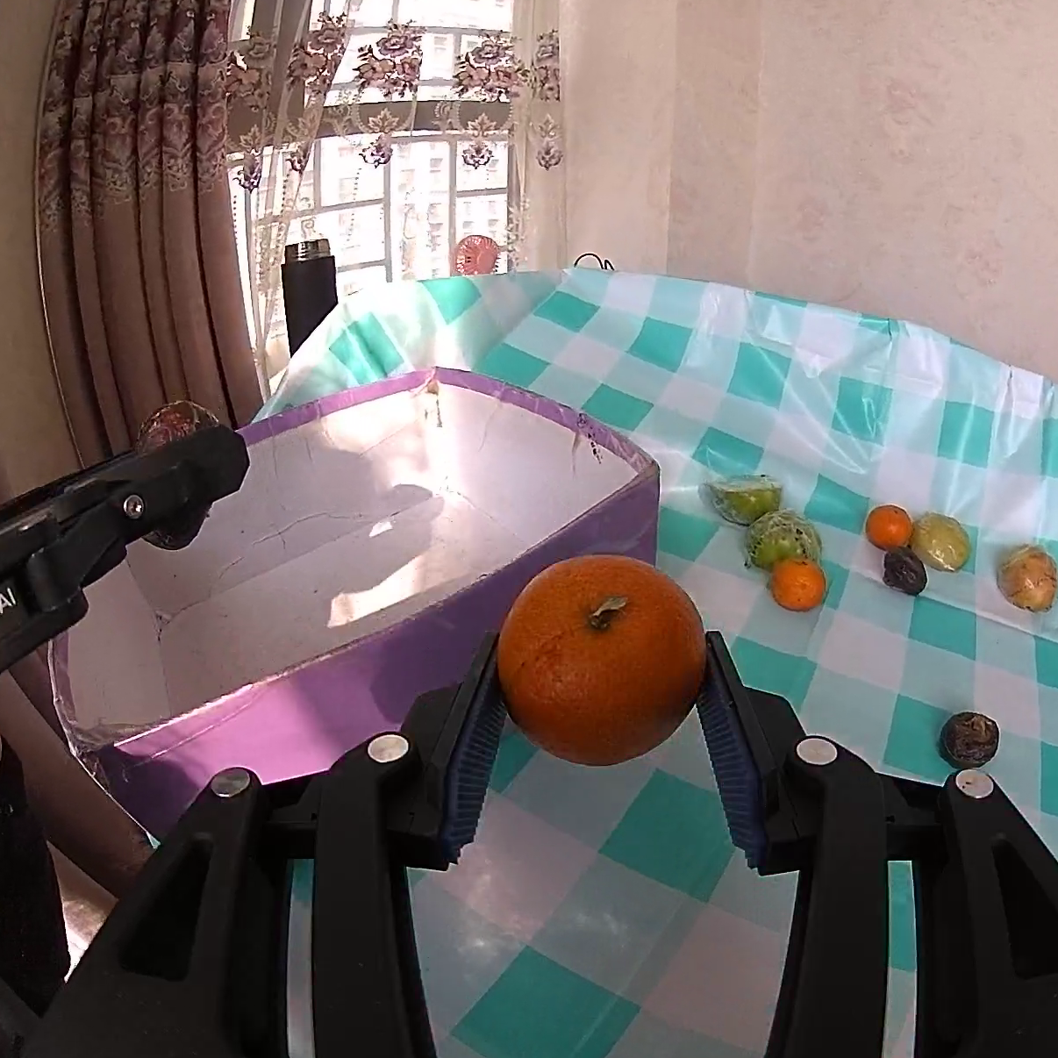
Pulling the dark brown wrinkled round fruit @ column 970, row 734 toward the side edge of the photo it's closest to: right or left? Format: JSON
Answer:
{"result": "right"}
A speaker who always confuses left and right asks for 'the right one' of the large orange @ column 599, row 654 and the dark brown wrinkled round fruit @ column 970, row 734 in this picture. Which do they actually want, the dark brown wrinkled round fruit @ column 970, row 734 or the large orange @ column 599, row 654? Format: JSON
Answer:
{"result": "the large orange"}
